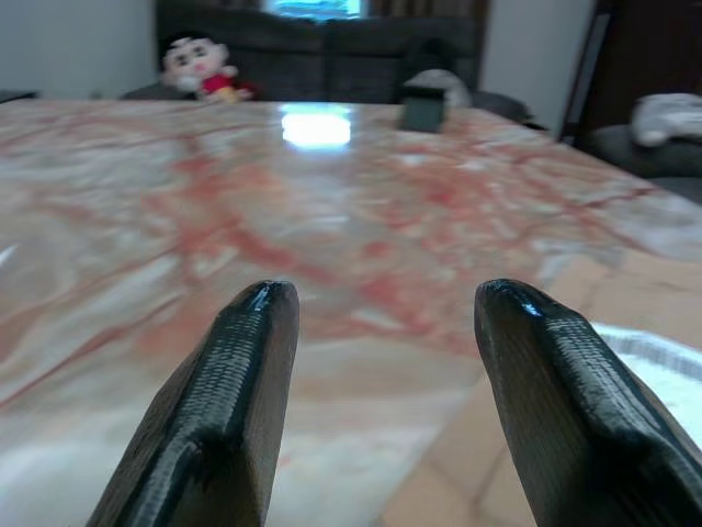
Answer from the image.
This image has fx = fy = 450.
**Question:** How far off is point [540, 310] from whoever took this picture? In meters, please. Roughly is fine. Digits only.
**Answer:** 0.08

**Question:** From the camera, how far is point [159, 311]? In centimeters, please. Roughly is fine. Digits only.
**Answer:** 24

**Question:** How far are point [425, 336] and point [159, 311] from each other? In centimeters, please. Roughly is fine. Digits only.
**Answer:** 14

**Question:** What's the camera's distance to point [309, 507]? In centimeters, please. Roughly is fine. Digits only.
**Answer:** 15

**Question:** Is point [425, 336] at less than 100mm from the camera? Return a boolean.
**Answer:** False

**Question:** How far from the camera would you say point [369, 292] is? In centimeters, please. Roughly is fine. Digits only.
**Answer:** 27

